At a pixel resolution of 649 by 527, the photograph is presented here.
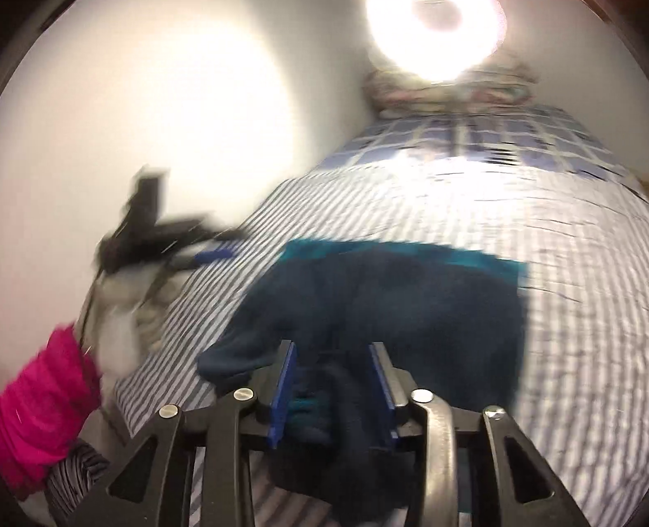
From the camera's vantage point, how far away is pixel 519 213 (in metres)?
0.313

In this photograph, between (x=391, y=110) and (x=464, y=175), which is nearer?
(x=464, y=175)

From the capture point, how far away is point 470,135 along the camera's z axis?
2.029 feet

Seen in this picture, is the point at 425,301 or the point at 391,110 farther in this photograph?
the point at 391,110

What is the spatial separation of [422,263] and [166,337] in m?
0.446

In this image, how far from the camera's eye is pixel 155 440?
4.7 centimetres

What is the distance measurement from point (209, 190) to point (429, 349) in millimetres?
608

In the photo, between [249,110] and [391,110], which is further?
[391,110]

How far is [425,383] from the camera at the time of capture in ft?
0.440

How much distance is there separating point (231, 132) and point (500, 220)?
657mm

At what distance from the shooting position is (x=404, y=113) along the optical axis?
39.55 inches

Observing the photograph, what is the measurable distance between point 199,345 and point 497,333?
0.382 metres

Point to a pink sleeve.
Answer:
(41,402)

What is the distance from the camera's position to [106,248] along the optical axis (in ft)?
0.630

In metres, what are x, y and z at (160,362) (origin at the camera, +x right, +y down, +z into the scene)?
(-0.286, 0.169, 0.350)

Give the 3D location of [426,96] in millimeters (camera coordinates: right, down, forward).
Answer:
(461, -769, 905)

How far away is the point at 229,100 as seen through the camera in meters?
0.565

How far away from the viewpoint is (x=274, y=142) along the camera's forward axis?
2.344 feet
